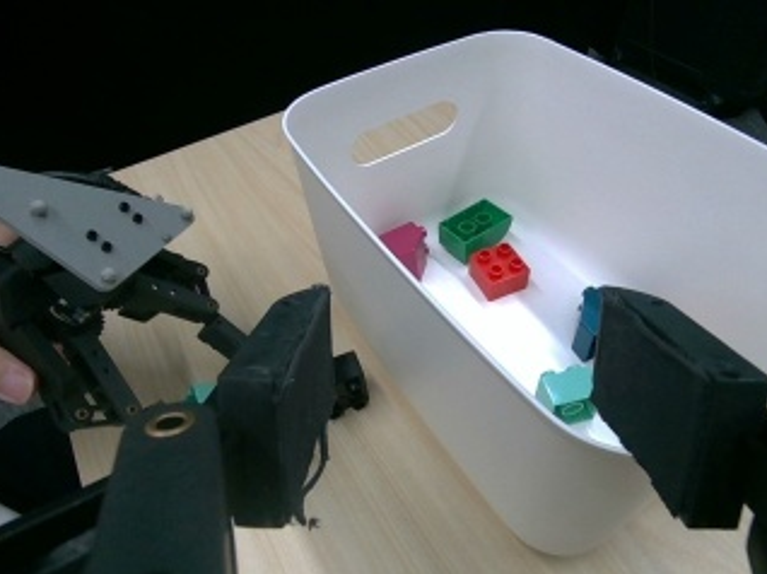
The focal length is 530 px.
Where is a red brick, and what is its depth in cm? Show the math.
Location: (498, 271)
Edges: (472, 281), (524, 261)
Size in pixels = √((524 − 472)² + (281 − 261)²) = 56 px
Actual size ≈ 3.9 cm
Depth = focal length × actual size / size in pixels = 530 × 3.9 / 56 = 36.9 cm
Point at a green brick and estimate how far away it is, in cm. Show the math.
Location: (476, 225)
Edges: (445, 246), (505, 210)
Size in pixels = √((505 − 445)² + (246 − 210)²) = 70 px
Actual size ≈ 5.4 cm
Depth = focal length × actual size / size in pixels = 530 × 5.4 / 70 = 40.9 cm
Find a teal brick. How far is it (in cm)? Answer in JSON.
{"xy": [565, 389], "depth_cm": 29.1}
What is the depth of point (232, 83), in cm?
86.3
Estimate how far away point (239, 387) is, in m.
0.068
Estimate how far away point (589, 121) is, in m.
0.326
